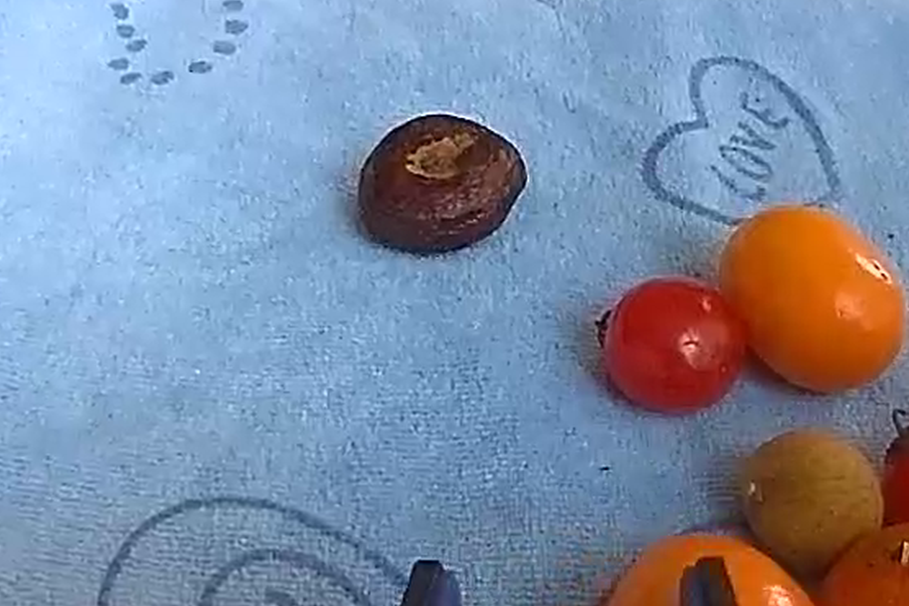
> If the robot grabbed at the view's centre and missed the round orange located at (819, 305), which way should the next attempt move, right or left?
right
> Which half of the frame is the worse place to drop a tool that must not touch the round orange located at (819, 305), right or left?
right
